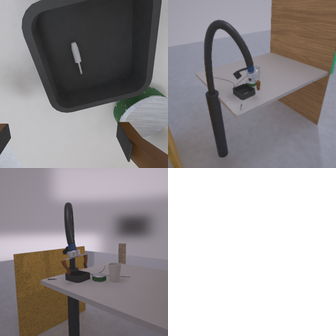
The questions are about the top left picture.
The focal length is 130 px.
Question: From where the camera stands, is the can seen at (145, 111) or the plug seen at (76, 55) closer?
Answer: The plug.

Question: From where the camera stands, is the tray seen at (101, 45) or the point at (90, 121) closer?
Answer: The tray seen at (101, 45).

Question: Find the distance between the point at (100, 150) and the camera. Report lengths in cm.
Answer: 28.7 cm.

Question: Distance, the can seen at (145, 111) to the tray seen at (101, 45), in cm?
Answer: 11.5 cm.

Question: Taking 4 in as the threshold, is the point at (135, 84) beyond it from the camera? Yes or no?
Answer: Yes.

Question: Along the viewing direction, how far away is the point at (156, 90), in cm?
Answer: 20.5 cm.

